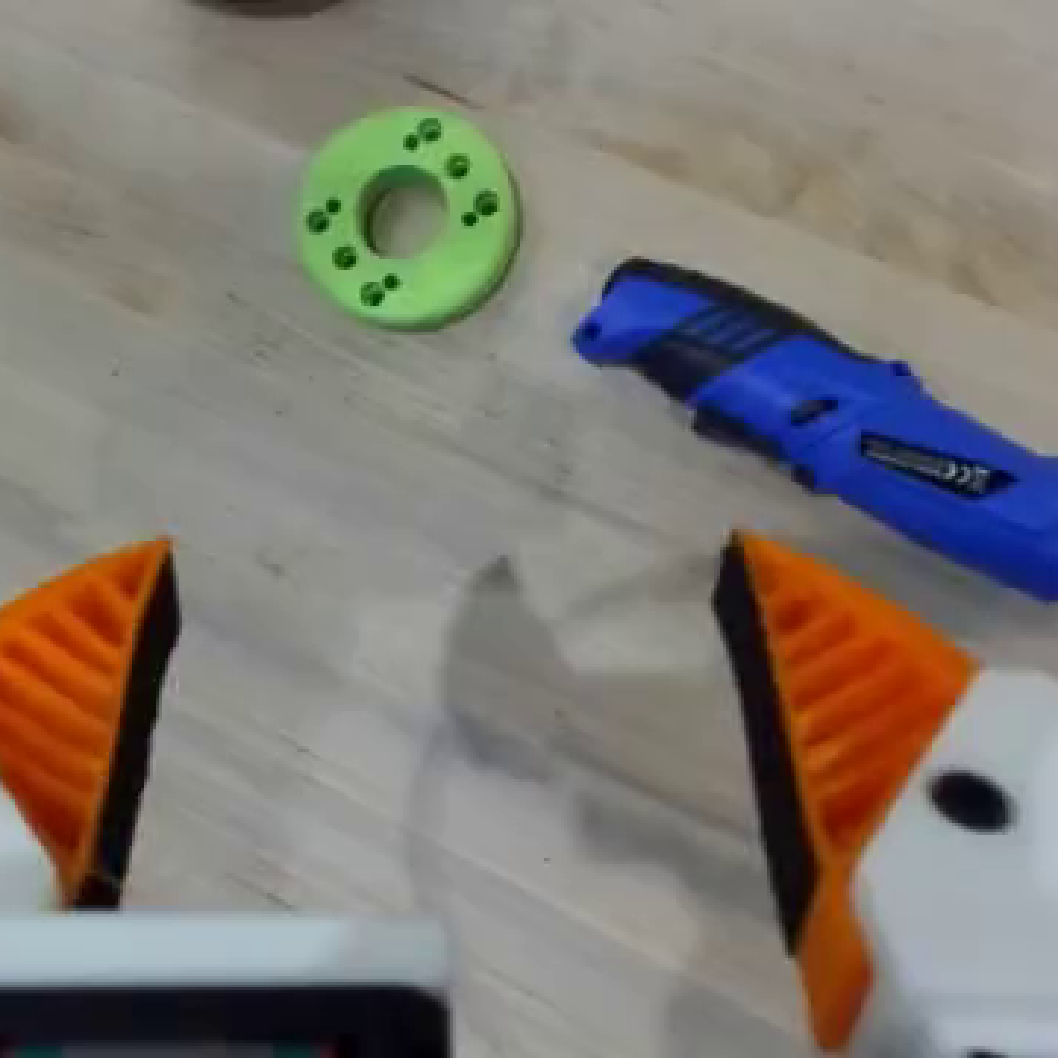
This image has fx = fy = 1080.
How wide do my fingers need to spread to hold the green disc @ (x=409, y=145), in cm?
roughly 9.0cm
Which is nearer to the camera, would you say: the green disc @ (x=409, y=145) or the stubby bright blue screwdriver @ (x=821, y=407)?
the stubby bright blue screwdriver
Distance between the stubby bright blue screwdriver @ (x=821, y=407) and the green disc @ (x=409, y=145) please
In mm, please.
roughly 192mm
